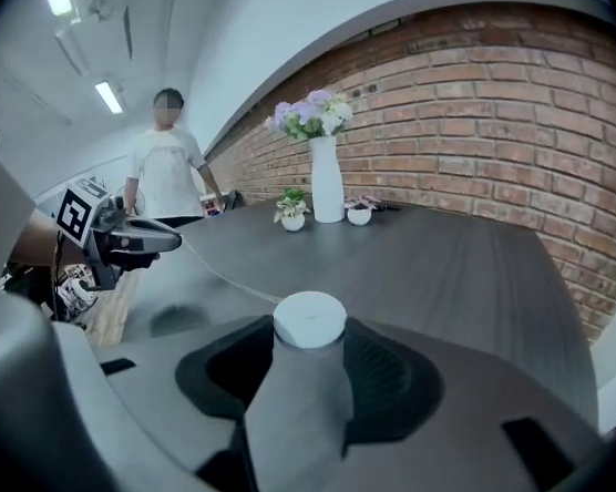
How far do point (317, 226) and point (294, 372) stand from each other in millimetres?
369

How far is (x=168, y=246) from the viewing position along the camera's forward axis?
0.680ft

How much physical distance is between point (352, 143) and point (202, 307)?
2.386ft

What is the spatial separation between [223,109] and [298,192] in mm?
1316

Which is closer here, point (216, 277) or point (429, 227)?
point (216, 277)

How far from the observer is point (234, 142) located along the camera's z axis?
1.448 m

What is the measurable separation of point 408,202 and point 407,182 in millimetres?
72

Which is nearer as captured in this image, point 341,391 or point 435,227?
point 341,391

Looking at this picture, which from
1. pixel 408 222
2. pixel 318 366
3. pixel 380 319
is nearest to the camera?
pixel 318 366

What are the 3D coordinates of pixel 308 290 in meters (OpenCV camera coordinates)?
(0.001, 0.064, 0.233)

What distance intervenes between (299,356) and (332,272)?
0.142 metres

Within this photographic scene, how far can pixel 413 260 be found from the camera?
10.08 inches

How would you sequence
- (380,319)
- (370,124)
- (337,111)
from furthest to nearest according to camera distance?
(370,124), (337,111), (380,319)

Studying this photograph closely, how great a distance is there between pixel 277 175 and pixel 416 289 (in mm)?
1109

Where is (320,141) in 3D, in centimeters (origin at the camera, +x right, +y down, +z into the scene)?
(3.3, -26.7, 38.2)

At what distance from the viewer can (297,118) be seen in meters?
0.330

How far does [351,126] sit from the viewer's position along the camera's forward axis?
576mm

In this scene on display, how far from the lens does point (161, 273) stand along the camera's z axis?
31.9 cm

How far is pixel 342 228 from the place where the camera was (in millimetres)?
422

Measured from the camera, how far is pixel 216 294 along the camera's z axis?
0.244m

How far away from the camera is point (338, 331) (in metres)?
0.096

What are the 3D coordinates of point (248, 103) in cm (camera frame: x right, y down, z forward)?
(-40.0, -95.0, 87.3)

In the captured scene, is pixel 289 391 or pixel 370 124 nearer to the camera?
pixel 289 391
